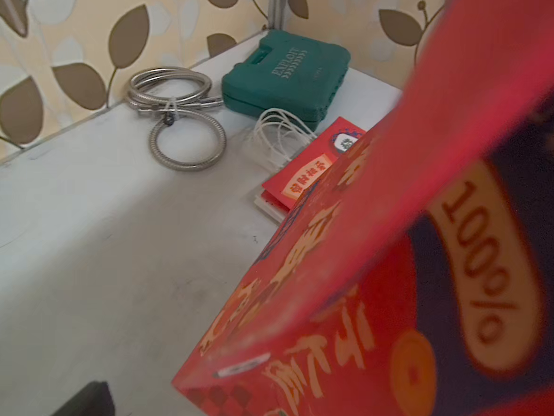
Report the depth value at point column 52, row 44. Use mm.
Somewhere near 486 millimeters.
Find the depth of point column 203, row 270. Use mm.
It's about 393 millimeters away.
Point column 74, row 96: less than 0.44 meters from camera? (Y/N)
N.
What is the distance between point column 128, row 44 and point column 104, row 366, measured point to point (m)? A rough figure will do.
It's about 0.52 meters.
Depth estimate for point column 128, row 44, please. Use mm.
Depth: 584 millimeters.
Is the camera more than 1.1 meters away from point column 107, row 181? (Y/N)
N.
